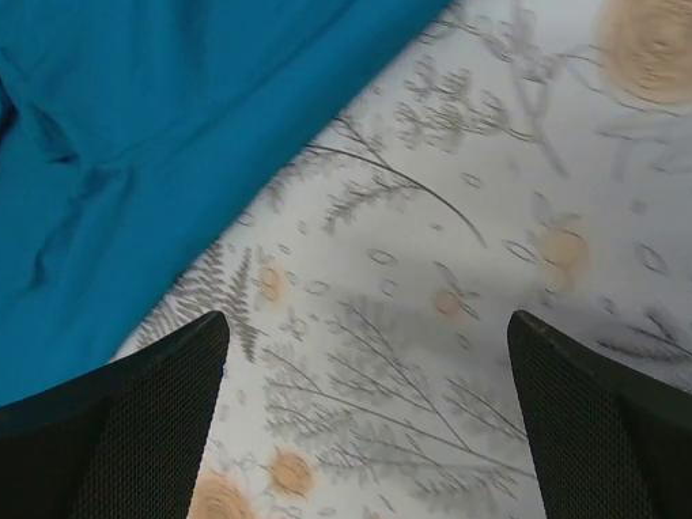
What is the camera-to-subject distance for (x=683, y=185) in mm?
139

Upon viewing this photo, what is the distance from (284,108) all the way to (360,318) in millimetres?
85

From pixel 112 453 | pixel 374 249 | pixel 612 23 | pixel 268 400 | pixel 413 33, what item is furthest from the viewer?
pixel 268 400

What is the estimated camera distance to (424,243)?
0.182m

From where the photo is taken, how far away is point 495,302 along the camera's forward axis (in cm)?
17.1

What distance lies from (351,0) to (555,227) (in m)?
0.102

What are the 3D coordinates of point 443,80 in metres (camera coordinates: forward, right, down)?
(0.172, 0.032, -0.058)

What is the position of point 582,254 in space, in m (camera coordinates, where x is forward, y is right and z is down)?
(0.155, 0.070, -0.001)

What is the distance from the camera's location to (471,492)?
0.599 feet

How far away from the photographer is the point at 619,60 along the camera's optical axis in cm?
14.4

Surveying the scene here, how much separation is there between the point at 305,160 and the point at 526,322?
10.9 centimetres

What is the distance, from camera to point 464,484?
0.602 ft

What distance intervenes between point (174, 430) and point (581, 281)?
11.8cm

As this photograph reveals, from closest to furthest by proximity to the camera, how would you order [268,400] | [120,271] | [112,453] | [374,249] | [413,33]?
[112,453] < [413,33] < [374,249] < [268,400] < [120,271]

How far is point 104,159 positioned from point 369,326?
16.3cm

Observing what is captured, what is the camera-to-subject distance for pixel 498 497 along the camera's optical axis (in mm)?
177

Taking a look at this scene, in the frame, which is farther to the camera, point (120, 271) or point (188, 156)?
point (120, 271)

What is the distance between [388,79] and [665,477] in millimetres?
149

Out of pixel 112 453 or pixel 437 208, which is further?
pixel 437 208

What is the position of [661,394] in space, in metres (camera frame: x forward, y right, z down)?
(0.086, 0.052, 0.022)

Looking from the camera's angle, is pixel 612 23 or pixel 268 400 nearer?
pixel 612 23

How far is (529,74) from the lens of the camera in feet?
0.516

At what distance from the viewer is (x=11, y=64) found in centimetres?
30.3
